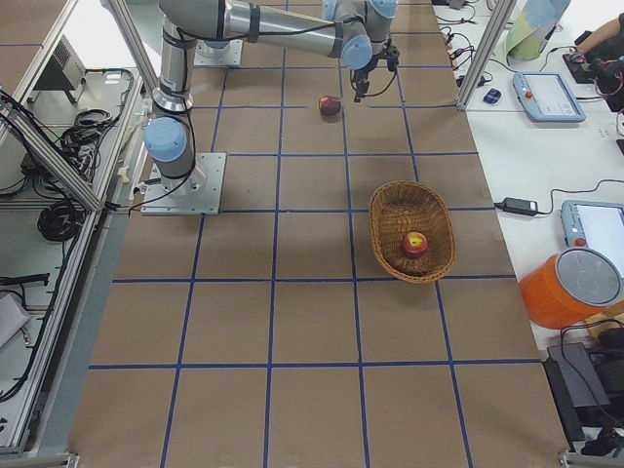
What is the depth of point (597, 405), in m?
0.88
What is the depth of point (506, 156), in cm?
139.3
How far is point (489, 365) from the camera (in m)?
0.94
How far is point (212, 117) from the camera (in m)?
1.39
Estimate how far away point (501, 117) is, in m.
1.49
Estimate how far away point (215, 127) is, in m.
1.36
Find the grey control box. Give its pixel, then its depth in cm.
(64, 70), 219.7 cm
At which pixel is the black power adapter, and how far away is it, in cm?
(511, 205), 125.9 cm
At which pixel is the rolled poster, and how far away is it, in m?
(534, 23), 1.485 m
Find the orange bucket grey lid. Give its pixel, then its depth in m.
(569, 288), 0.909 m
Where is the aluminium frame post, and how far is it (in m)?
(497, 20), 1.106 m
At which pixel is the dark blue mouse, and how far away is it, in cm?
(493, 96), 152.0 cm
